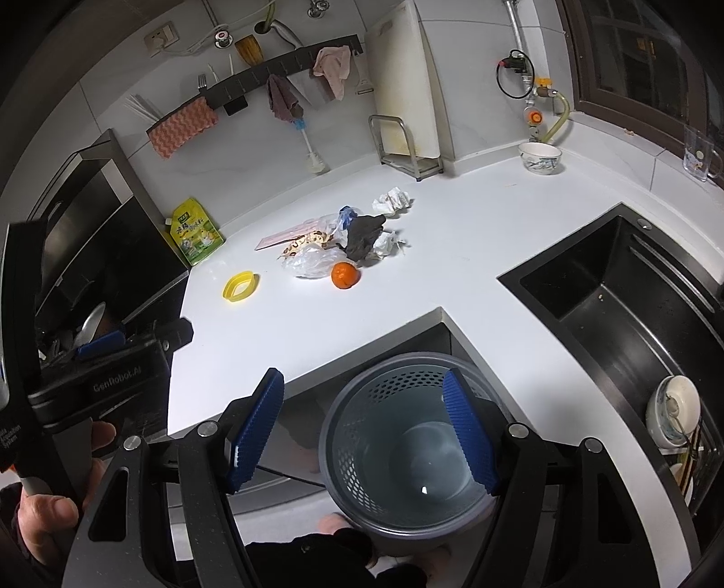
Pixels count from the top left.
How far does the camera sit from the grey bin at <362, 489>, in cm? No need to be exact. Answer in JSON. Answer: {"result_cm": 36}
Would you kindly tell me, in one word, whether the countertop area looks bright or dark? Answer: Bright
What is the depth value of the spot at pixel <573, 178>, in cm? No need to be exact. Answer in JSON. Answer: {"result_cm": 50}
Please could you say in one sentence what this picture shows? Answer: The picture shows a wide-angle view of a kitchen counter with crumpled items on it, a sink to the right, and a gripper held above an open bin.
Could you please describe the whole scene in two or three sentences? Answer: A white kitchen counter holds a small pile of crumpled items, a round orange object, a yellow ring-shaped item and a green and yellow packet, with cloths and utensils hanging on the wall behind. A black sink containing some dishes is on the right, and a grey bin stands below the edge of the counter. Black gripper jaws with blue pads reach in from the bottom, and a person's hand is holding a black device on the left.
